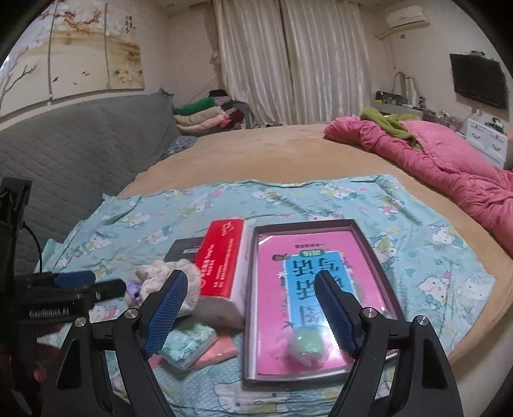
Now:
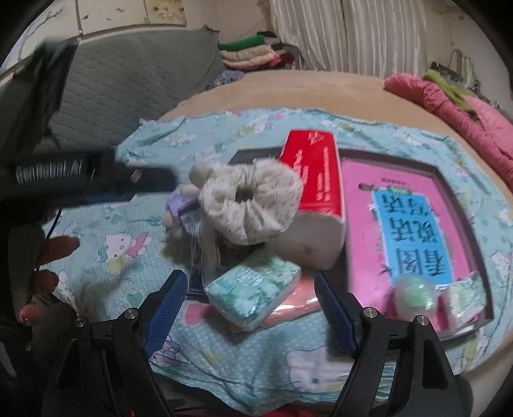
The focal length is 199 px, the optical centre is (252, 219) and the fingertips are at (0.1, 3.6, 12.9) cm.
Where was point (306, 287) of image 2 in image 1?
[224, 341]
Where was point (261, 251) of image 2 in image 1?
[189, 319]
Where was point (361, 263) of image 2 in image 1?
[266, 322]
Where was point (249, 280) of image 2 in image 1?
[179, 339]
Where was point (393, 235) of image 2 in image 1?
[298, 295]
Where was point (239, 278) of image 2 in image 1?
[173, 338]
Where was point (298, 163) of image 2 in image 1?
[207, 257]
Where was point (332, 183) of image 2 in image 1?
[227, 272]
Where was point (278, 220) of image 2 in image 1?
[187, 303]
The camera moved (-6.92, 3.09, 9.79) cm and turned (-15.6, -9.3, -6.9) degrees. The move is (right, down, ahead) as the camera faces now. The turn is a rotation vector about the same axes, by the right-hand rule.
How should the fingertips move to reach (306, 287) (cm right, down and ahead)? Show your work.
In image 1: (224, 341)
Lens distortion: too large to triangulate
Estimated depth ≈ 18.5 cm
Right of the camera ≈ 5.3 cm
Down from the camera ≈ 6.8 cm
Offset = (right, down, depth) − fingertips = (5.3, 6.8, 18.5) − (0.1, 3.6, 12.9) = (5.2, 3.2, 5.6) cm
Between the fingers? no
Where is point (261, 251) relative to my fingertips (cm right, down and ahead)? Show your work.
In image 1: (189, 319)
Lens distortion: too large to triangulate
Estimated depth ≈ 19.3 cm
Right of the camera = (x − centre x) × depth ÷ focal length = (261 − 252) × 19.3 ÷ 199 = 0.9 cm
Down from the camera = (y − centre y) × depth ÷ focal length = (251 − 219) × 19.3 ÷ 199 = 3.1 cm
Offset = (right, down, depth) − fingertips = (0.9, 3.1, 19.3) − (0.1, 3.6, 12.9) = (0.8, -0.5, 6.4) cm
Between the fingers? no
